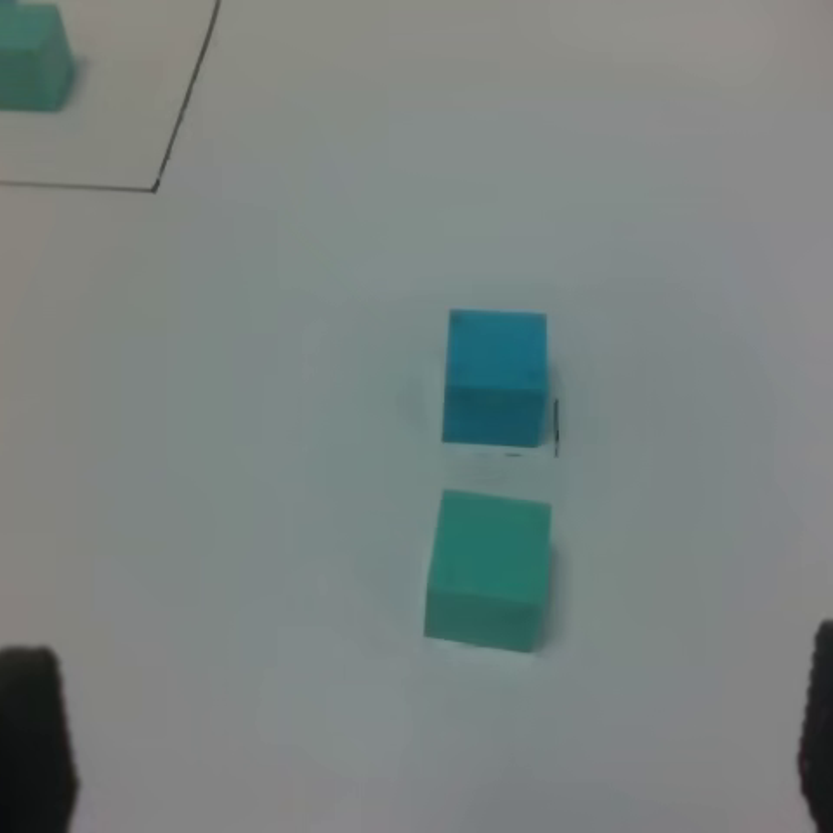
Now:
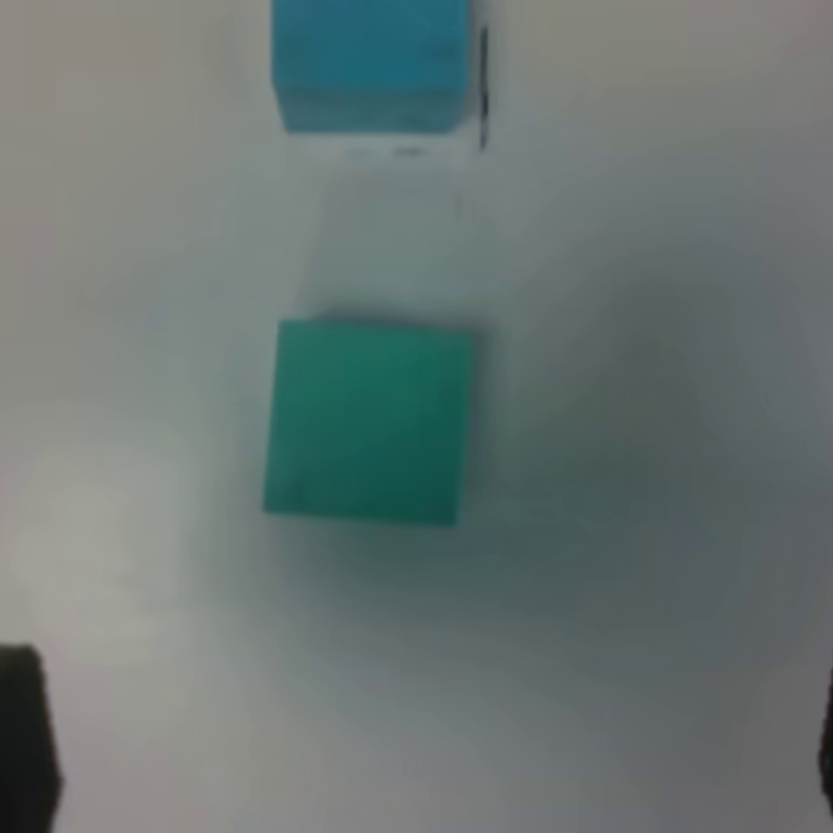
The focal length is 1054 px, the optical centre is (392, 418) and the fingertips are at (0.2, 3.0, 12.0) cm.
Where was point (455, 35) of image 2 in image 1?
[542, 372]
